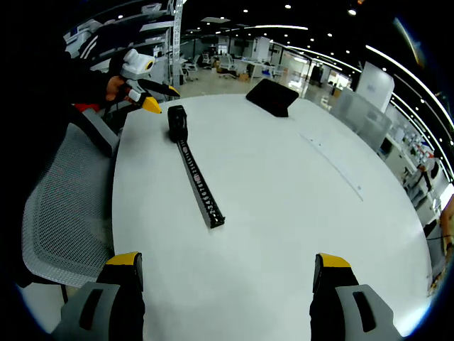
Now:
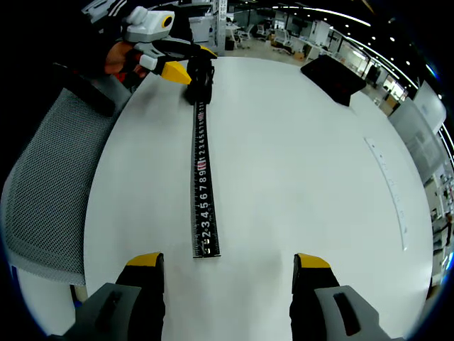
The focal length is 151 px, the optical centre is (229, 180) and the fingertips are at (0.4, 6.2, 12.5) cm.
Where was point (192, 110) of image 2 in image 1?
[176, 146]
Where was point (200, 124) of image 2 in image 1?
[186, 155]
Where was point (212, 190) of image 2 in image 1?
[212, 196]
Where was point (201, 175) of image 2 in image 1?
[199, 187]
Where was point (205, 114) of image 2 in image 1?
[188, 147]
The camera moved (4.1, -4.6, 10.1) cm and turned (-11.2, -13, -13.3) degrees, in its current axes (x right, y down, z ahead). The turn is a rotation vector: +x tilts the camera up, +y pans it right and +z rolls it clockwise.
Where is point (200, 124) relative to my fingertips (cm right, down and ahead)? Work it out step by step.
In image 1: (186, 155)
Lens distortion: small
With the camera's turn undone = (186, 155) rotated by (11.2, 13, 13.3) degrees = (230, 119)
Shift in x = 230 - 200 = 30 px
Pixels from centre = 230 - 229 = 1 px
Depth = (focal length * move right - pixels from centre * move ahead) / shift = (151 * 4.1 - 1 * 10.1) / 30 = (619.1 - 10.1) / 30 = 609 / 30 = 20.3 cm
Right of the camera: about -4.1 cm
Down from the camera: about -8.0 cm
Offset = (right, down, depth) - fingertips = (-4.1, -8.0, 20.3) - (0.4, 6.2, 12.5) = (-4.5, -14.2, 7.8) cm
Between the fingers? no
